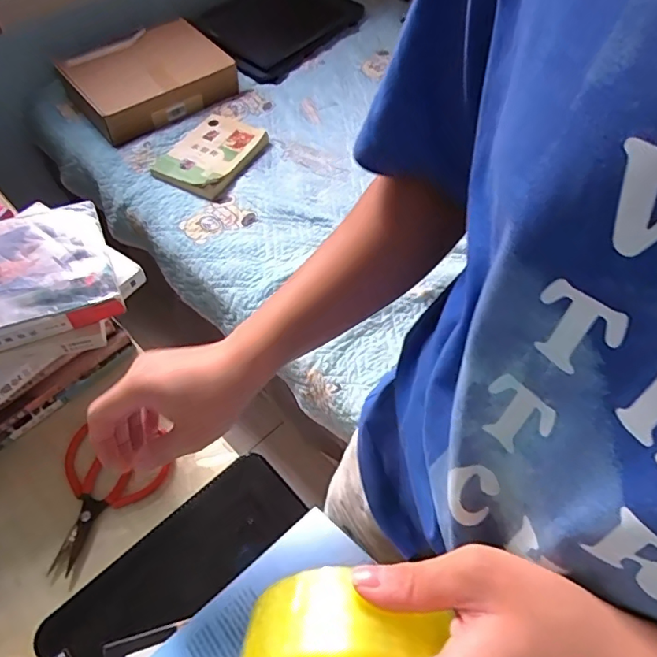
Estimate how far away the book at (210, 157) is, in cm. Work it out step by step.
Opposite edges: (151, 172), (266, 132)
Physical span ≈ 28.3 cm
Span in pixels = √((266 - 151)² + (172 - 132)²) = 122 px
Focal length ≈ 500 px
Depth = focal length · physical span / span in pixels = 500 · 28.3 / 122 = 116.0 cm
